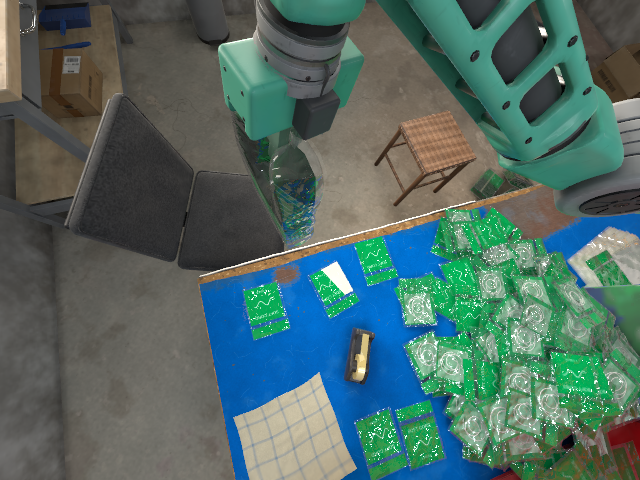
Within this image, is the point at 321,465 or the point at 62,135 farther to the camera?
the point at 62,135

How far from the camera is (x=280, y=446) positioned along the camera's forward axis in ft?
2.149

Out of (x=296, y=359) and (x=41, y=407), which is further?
(x=41, y=407)

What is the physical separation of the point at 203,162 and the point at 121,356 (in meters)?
1.224

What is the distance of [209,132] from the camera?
66.09 inches

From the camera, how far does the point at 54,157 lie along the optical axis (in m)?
1.269

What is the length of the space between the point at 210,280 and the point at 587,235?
1.407 metres

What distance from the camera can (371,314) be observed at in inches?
30.40

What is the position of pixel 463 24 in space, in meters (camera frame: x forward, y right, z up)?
(0.132, 0.079, 0.119)

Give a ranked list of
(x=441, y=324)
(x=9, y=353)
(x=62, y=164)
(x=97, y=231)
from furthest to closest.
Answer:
(x=62, y=164)
(x=9, y=353)
(x=441, y=324)
(x=97, y=231)

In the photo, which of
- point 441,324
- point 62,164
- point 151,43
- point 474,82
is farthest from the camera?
point 151,43

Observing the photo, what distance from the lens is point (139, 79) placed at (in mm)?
1727

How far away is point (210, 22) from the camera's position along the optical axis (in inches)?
68.03

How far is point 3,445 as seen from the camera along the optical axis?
3.113ft

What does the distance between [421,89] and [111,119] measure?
7.048ft

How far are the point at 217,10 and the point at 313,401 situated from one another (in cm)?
242.0

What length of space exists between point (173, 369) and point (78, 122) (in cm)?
146.0

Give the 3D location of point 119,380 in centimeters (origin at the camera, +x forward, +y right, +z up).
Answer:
(125.5, -104.8, -73.5)

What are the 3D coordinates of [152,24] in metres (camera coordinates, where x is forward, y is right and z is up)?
(1.864, -1.301, 1.674)

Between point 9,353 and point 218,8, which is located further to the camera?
point 218,8

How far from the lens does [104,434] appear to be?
1191 millimetres

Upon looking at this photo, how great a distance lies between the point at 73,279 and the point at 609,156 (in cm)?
202.4

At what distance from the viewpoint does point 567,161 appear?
0.742 feet
